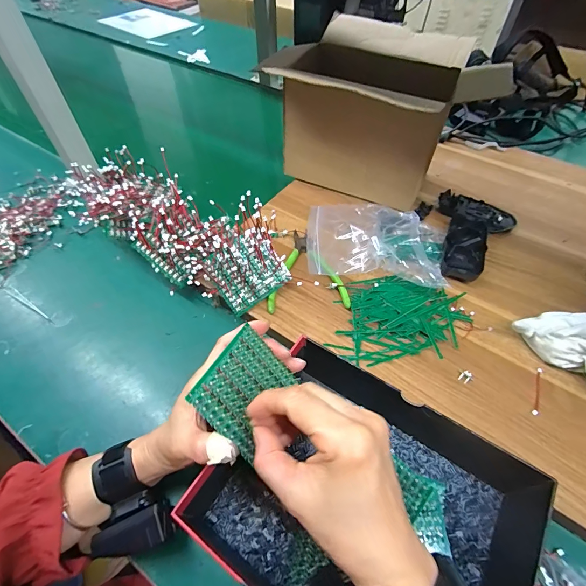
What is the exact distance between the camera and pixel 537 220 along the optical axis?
0.535m

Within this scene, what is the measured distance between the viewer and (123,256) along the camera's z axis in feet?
1.739

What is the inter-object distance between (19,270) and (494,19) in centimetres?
235.0

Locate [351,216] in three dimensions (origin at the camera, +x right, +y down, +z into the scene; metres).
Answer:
(0.091, -0.118, 0.527)

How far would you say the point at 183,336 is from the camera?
44.9cm

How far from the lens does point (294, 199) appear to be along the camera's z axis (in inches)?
22.75

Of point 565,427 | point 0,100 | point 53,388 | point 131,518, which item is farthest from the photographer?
point 0,100

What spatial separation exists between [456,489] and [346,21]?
648mm

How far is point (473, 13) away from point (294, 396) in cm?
233.3

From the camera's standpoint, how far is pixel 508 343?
16.08 inches

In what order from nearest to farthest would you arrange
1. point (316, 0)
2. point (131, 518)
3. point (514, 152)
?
point (131, 518), point (514, 152), point (316, 0)

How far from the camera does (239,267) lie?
42.6 centimetres

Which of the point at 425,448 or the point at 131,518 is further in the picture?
the point at 425,448

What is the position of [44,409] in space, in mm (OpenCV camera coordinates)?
(-284, 133, 391)

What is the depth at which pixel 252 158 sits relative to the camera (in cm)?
79.4

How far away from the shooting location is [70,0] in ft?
4.603

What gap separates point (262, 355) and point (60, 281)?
15.09 inches

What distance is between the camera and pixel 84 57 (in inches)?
41.82

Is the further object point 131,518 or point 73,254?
point 73,254

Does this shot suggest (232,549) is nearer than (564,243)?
Yes

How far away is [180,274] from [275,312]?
138 millimetres

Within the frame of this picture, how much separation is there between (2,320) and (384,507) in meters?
0.536

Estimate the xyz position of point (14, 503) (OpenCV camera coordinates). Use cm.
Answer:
(-23.3, 17.6, 28.7)
